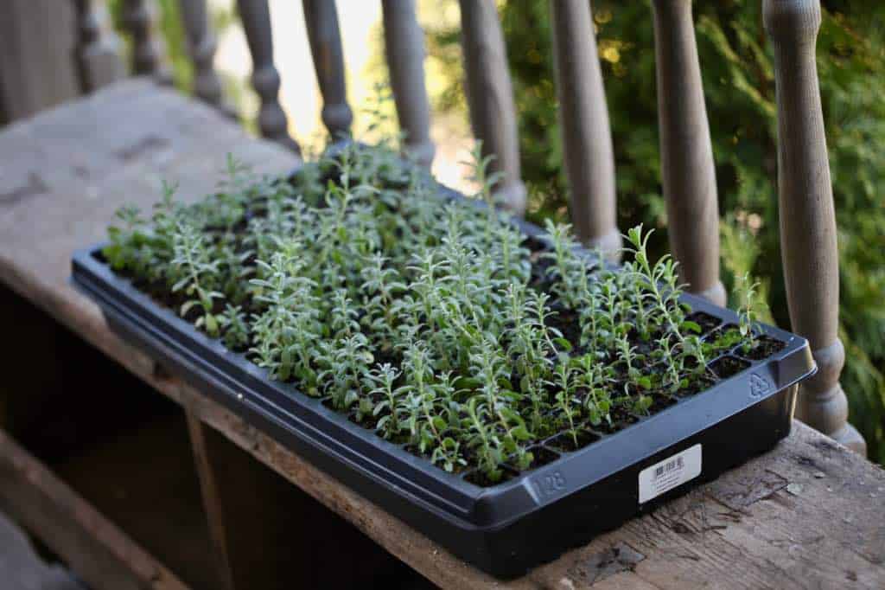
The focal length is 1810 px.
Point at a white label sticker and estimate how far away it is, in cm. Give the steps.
Location: (669, 473)
Edge pixels: (639, 492), (700, 453)
Apparent size = sqrt((700 - 639)^2 + (492 - 453)^2) = 72 px
Actual size ≈ 5.2 cm
Distance = focal length * actual size / apparent size = 1810 * 5.2 / 72 = 130.7 cm
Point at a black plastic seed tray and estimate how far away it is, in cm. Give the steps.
Location: (454, 500)
Edge pixels: (72, 277), (783, 436)
Apparent size = sqrt((783 - 72)^2 + (436 - 277)^2) = 729 px
Actual size ≈ 51.9 cm
Distance = focal length * actual size / apparent size = 1810 * 51.9 / 729 = 128.9 cm
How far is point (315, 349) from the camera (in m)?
1.37
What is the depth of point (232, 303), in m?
1.52
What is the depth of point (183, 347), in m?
1.47
